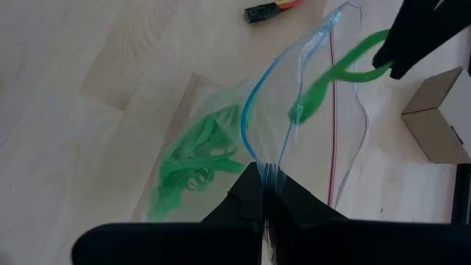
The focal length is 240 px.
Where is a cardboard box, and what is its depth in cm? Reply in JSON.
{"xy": [437, 110], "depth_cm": 32.6}
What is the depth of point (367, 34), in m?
0.362
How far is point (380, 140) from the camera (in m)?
0.348
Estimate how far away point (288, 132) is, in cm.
28.9
